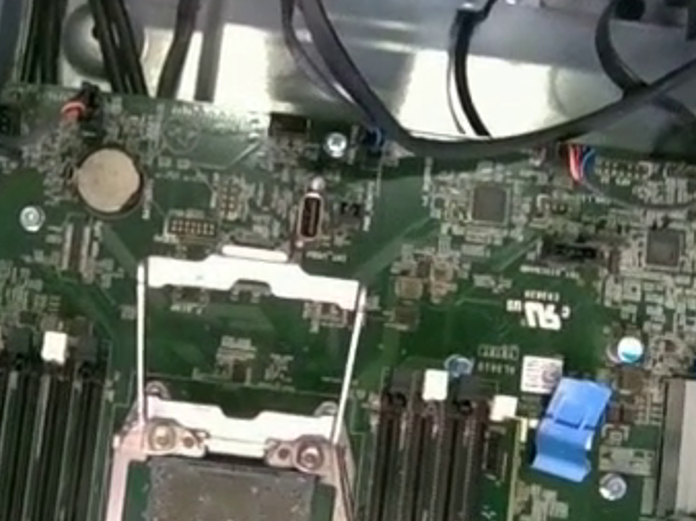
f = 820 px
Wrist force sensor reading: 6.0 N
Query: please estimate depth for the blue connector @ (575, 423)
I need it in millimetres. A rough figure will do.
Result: 257 mm
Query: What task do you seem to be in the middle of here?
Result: Computer disassembly or servicing
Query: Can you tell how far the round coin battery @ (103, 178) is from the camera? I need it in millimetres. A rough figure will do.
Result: 259 mm
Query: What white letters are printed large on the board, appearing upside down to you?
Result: UL (a stylised UL mark)
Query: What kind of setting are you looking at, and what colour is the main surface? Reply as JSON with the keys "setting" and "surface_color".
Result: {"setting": "inside of a computer", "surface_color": "green"}
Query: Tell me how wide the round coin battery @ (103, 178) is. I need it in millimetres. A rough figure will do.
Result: 21 mm
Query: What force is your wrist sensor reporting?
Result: 6.0 N
